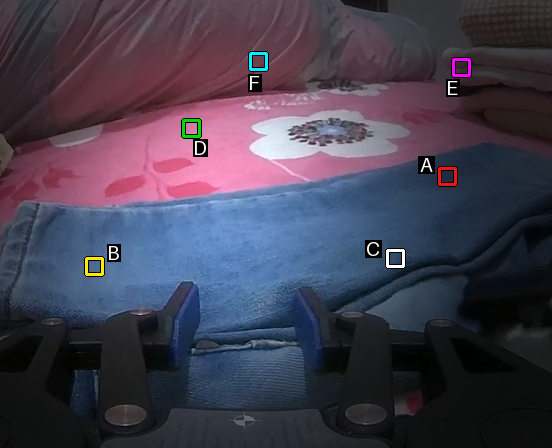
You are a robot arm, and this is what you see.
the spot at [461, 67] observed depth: 59 cm
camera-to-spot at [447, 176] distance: 30 cm
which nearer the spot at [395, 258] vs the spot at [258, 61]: the spot at [395, 258]
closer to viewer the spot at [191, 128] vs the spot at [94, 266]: the spot at [94, 266]
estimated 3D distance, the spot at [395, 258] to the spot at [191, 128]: 45 cm
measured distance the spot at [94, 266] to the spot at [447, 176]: 26 cm
